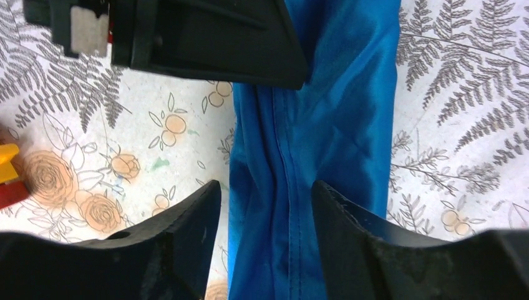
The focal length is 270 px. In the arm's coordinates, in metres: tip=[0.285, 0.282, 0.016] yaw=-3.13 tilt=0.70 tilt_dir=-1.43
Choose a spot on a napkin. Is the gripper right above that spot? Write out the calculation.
Napkin: at (349, 94)
Where the gripper would land: (266, 185)
Error right in the image ≈ 0.043 m
Error up in the image ≈ 0.050 m
Image right, in the arm's axes = (cos(yaw), sin(yaw)) = (cos(-3.13), sin(-3.13)) = (-1.000, -0.012)
Image up, in the arm's axes = (-sin(yaw), cos(yaw)) = (0.012, -1.000)
Move = error right × image right + error up × image up = 0.043 × (-1.000, -0.012) + 0.050 × (0.012, -1.000) = (-0.042, -0.051) m
Target = tip + move = (0.285, 0.282) + (-0.042, -0.051) = (0.243, 0.231) m
Length of the move = √((-0.042)² + (-0.051)²) = 0.066 m
Lined up (within 0.02 m)? 0.066 ≥ 0.02, so no
